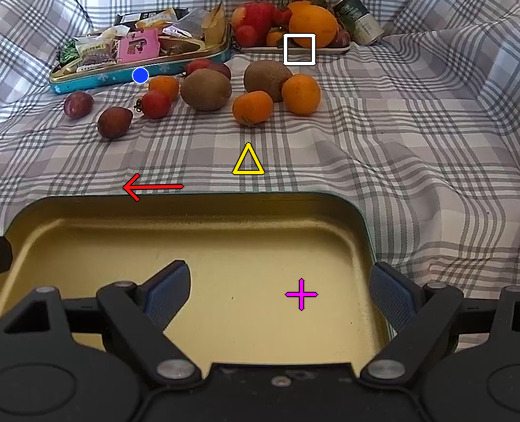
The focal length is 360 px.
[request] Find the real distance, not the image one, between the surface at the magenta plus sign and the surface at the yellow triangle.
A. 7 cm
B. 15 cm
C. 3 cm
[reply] B
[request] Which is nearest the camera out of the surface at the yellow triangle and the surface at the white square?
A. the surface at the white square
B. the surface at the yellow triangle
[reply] B
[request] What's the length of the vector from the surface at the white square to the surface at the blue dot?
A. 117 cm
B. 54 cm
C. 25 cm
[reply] C
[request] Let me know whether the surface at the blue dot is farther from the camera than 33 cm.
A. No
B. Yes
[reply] B
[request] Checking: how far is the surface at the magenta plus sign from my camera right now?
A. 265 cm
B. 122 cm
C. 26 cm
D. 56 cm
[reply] C
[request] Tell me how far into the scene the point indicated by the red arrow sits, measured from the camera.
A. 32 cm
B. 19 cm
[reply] A
